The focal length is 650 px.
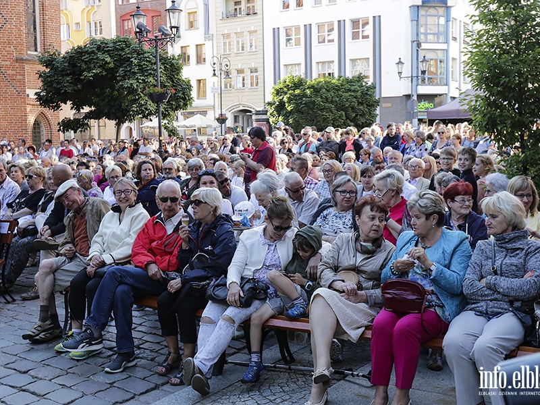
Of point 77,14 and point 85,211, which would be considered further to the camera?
point 77,14

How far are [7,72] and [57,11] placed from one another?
4.15 metres

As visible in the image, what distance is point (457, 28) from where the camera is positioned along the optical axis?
5135cm

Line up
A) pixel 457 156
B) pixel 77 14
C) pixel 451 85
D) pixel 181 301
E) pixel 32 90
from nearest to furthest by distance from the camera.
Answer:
pixel 181 301 → pixel 457 156 → pixel 32 90 → pixel 451 85 → pixel 77 14

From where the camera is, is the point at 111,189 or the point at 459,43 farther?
the point at 459,43

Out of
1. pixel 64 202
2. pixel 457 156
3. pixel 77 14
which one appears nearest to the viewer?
pixel 64 202

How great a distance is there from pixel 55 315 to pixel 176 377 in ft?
6.48

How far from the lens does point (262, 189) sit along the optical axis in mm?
7421

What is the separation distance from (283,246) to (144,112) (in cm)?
1748

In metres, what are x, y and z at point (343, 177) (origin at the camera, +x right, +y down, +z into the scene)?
(0.73, -0.25, 6.43)

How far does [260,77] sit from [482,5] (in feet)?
156

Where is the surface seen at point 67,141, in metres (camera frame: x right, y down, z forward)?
(-8.07, -2.44, 25.91)

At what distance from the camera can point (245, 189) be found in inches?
414

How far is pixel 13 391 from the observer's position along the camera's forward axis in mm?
5247

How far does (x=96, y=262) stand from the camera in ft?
21.0

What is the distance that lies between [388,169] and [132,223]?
8.97ft

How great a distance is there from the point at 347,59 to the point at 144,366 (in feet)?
155

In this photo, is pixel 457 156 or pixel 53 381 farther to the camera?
pixel 457 156

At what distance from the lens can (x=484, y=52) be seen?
22.6 feet

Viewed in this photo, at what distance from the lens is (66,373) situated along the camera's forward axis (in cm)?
563

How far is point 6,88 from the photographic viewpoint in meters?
26.0

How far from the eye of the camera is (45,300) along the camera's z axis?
6.70 metres

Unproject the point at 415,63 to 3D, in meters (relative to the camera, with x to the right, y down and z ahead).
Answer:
(10.95, -10.44, 48.36)
